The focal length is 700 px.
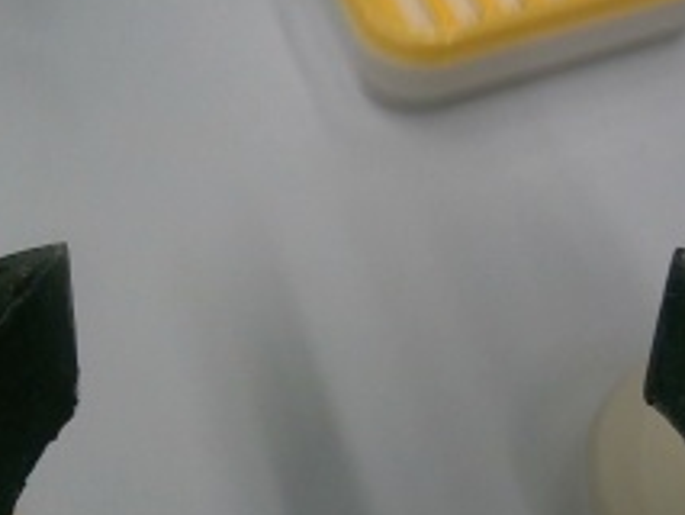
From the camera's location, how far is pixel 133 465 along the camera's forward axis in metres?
0.191

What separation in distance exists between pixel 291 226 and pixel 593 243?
3.76 inches

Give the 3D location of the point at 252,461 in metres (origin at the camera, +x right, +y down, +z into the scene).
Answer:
(-0.025, 0.057, 0.193)

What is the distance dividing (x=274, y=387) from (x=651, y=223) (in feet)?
0.427

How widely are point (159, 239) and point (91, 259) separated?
22mm

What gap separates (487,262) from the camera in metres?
0.222

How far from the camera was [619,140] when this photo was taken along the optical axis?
0.798 feet

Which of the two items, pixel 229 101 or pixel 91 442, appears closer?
pixel 91 442

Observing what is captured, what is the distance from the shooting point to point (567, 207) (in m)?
0.231

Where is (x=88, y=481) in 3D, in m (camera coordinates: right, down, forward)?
(-0.070, 0.062, 0.189)

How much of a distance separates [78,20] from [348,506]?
0.198 metres

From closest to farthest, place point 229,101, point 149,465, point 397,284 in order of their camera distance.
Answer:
point 149,465, point 397,284, point 229,101

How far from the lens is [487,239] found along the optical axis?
225 mm

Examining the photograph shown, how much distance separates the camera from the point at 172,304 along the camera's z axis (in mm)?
211

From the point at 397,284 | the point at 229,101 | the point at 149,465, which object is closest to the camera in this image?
the point at 149,465

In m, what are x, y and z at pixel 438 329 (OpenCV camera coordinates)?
(0.028, 0.022, 0.212)

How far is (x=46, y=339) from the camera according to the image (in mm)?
75

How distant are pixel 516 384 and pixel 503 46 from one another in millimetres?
102

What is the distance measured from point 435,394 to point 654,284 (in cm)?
7.7

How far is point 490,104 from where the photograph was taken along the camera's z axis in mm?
247

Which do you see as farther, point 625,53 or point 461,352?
point 625,53

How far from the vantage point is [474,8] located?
255mm

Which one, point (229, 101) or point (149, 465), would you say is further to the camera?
point (229, 101)
